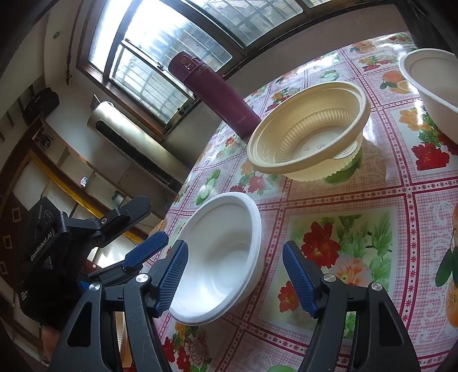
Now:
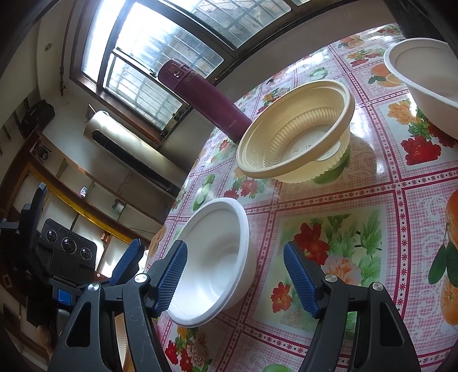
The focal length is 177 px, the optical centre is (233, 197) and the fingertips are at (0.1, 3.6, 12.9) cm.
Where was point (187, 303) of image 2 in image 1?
[189, 300]
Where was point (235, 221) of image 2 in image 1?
[245, 216]
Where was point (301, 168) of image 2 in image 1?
[312, 167]
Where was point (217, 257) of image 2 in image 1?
[222, 254]
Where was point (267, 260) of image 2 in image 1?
[275, 258]
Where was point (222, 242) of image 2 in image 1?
[228, 239]
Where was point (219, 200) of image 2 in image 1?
[227, 195]
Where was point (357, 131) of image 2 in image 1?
[369, 134]
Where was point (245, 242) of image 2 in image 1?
[257, 238]
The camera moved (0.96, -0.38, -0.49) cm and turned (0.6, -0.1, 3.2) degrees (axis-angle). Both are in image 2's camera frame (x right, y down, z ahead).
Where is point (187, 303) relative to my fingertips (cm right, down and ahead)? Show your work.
Match in image 1: (189, 300)
Lens distortion: too large to triangulate
Depth by eye: about 14.8 cm
Right of the camera: about -4.6 cm
Down from the camera: about 10.5 cm
Offset = (right, down, depth) - fingertips = (-4.6, 10.5, 14.8) - (0.1, 3.6, 12.9) = (-4.7, 6.9, 1.9) cm
If I closed now, would that point be between the fingertips? no
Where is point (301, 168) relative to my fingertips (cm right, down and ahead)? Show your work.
Match in image 1: (312, 167)
Lens distortion: too large to triangulate
Depth by eye: about 13.3 cm
Right of the camera: about 5.4 cm
Down from the camera: about -2.3 cm
Offset = (right, down, depth) - fingertips = (5.4, -2.3, 13.3) - (0.1, 3.6, 12.9) = (5.3, -5.9, 0.4) cm
If I closed now, would that point be between the fingertips? no
